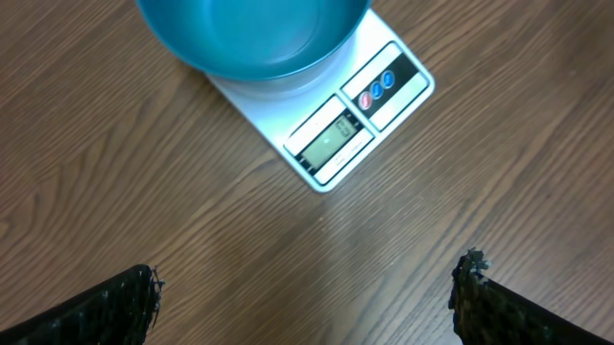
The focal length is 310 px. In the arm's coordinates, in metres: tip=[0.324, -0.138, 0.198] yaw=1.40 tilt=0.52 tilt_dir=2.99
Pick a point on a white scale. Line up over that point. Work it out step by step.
White scale: pixel (324, 111)
Where the gripper would land: (309, 223)
Offset right in the image ≈ 0.013 m
Offset up in the image ≈ 0.102 m
Image right, in the arm's axes = (cos(yaw), sin(yaw)) = (cos(1.40), sin(1.40)) = (0.170, 0.985)
Image up, in the arm's axes = (-sin(yaw), cos(yaw)) = (-0.985, 0.170)
Move = offset right * image right + offset up * image up = 0.013 * (0.170, 0.985) + 0.102 * (-0.985, 0.170) = (-0.098, 0.030) m
Goal = tip + move = (0.324, -0.138) + (-0.098, 0.030) = (0.226, -0.108) m
Distance to move = sqrt((-0.098)^2 + 0.030^2) = 0.102 m
Lined up already (within 0.02 m)? 0.102 >= 0.02, so no
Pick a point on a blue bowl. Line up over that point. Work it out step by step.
Blue bowl: pixel (246, 39)
Where the gripper would land: (309, 223)
Offset right in the image ≈ -0.055 m
Offset up in the image ≈ 0.160 m
Image right, in the arm's axes = (cos(yaw), sin(yaw)) = (cos(1.40), sin(1.40)) = (0.170, 0.985)
Image up, in the arm's axes = (-sin(yaw), cos(yaw)) = (-0.985, 0.170)
Move = offset right * image right + offset up * image up = -0.055 * (0.170, 0.985) + 0.160 * (-0.985, 0.170) = (-0.167, -0.027) m
Goal = tip + move = (0.324, -0.138) + (-0.167, -0.027) = (0.157, -0.165) m
Distance to move = sqrt((-0.167)^2 + (-0.027)^2) = 0.169 m
Lined up already (within 0.02 m)? 0.169 >= 0.02, so no
